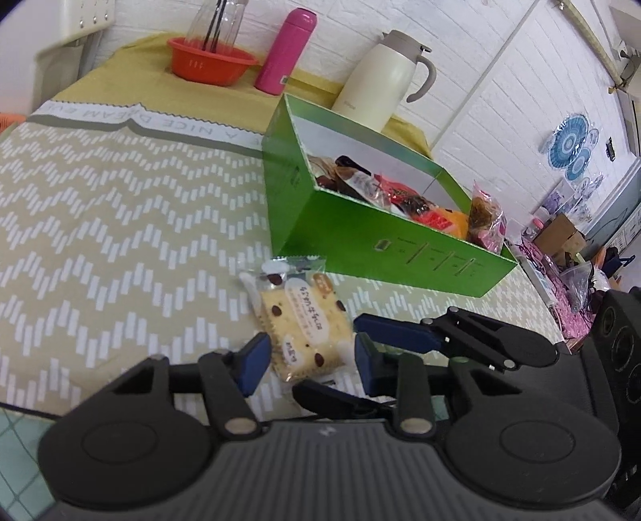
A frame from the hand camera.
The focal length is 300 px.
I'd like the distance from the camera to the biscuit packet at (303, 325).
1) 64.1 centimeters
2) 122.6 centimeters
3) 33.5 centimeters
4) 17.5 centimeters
4
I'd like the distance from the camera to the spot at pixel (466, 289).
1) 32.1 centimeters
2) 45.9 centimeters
1
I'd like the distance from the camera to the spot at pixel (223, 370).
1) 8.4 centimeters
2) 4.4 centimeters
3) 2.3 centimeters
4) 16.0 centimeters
1
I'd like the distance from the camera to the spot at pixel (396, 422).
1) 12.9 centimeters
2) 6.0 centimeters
2
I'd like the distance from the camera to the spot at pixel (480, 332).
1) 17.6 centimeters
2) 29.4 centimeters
1
